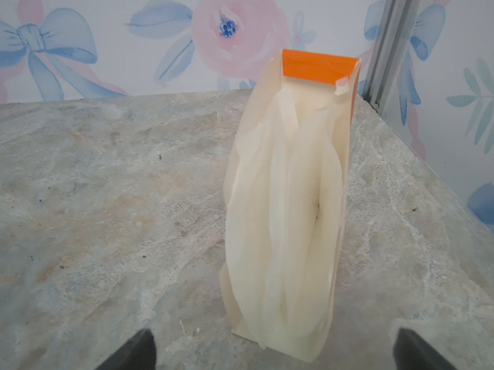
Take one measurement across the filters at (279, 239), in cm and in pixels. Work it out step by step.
Real span ≈ 17.8 cm
Endpoints: (269, 347), (298, 51)
Span in pixels = √((298 - 269)² + (347 - 51)²) = 297 px
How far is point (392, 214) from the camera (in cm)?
25.0
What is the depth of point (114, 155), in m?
0.296
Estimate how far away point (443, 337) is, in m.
0.176
